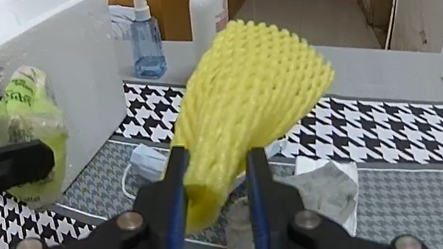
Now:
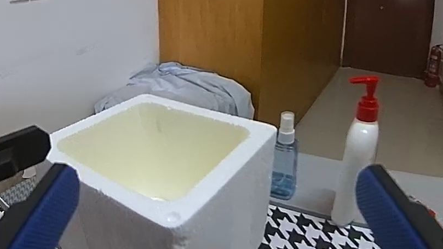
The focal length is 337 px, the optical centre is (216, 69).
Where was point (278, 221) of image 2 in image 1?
[146, 97]
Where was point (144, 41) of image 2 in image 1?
out of view
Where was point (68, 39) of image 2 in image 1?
out of view
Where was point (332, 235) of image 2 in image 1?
hidden
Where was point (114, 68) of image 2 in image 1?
hidden
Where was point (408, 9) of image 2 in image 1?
out of view
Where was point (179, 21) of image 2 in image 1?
out of view
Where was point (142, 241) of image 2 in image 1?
out of view
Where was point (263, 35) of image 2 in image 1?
out of view
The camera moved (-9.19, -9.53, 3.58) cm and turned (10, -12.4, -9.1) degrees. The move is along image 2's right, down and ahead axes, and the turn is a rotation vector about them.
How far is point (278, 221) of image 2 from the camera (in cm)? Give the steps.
In image 1: (146, 97)
Lens distortion: too large to triangulate
Estimated depth ≈ 40.7 cm
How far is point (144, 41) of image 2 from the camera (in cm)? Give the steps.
In image 1: out of view, so can't triangulate
Estimated depth ≈ 168.9 cm
